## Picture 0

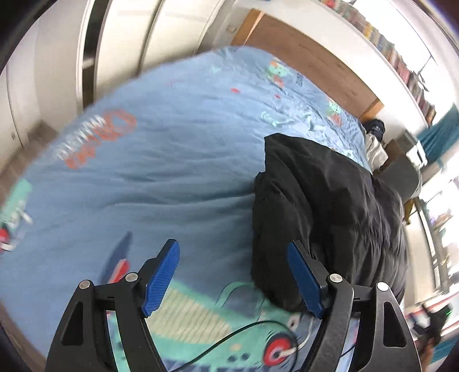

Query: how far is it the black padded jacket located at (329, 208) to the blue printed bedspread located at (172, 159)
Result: 28.7 cm.
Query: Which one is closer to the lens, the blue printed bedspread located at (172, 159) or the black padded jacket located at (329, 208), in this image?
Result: The black padded jacket.
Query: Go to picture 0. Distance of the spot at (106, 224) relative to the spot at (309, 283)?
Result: 26.4 cm.
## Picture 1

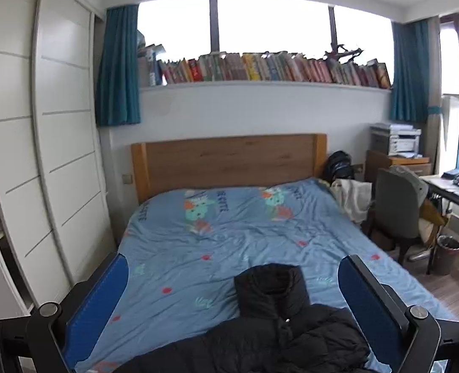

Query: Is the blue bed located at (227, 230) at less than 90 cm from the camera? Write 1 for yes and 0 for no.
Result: 0
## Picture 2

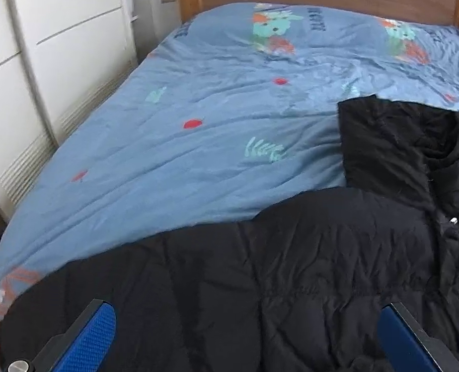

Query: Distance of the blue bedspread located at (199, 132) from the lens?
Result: 63.2 cm.
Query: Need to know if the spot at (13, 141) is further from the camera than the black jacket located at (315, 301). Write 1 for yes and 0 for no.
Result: 1
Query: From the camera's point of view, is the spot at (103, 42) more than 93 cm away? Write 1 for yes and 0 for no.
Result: 1
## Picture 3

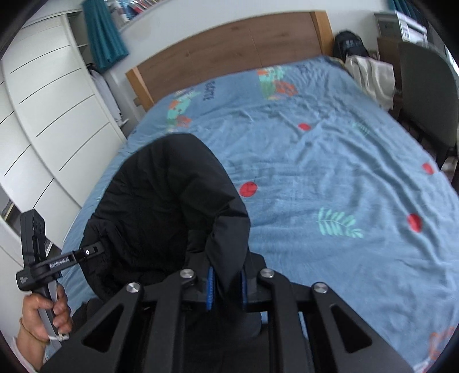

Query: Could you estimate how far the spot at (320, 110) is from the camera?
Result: 52.5 cm.
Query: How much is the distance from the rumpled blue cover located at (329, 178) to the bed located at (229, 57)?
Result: 105.6 cm.
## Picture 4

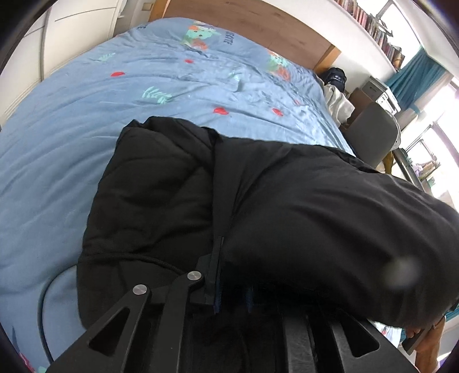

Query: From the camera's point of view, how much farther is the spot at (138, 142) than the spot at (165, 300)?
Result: 10.9 cm.
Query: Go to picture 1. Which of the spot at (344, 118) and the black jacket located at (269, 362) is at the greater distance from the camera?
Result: The spot at (344, 118).
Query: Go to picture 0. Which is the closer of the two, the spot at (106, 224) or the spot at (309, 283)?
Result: The spot at (309, 283).
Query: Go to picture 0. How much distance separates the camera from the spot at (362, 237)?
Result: 21.2 cm.
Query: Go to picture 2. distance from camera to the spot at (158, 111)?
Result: 73.5 cm.
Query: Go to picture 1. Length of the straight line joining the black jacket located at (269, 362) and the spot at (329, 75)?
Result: 204.8 cm.
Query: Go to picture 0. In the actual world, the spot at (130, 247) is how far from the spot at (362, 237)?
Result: 34.5 cm.
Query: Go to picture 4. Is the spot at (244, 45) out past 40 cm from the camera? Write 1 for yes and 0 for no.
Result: 1
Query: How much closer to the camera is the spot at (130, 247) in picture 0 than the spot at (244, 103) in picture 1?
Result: 173.1 cm.
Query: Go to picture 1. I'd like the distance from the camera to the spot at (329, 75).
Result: 191.4 cm.
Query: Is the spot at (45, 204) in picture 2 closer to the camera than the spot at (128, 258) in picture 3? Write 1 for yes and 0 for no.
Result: 0
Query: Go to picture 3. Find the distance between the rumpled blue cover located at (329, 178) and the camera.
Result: 32.5 cm.
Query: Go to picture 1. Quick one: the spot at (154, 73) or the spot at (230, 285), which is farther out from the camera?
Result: The spot at (154, 73).
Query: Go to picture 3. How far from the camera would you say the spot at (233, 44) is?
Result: 83.5 cm.
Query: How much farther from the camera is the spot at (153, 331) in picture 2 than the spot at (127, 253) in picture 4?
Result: 15.3 cm.
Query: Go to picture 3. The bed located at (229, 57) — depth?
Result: 90.7 cm.
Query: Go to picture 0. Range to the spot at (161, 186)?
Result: 28.2 cm.
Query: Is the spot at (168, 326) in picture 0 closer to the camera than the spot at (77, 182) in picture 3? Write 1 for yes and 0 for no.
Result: 1
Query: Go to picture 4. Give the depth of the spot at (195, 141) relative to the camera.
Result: 19.1 cm.
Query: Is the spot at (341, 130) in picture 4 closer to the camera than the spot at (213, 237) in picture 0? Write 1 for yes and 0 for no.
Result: 0
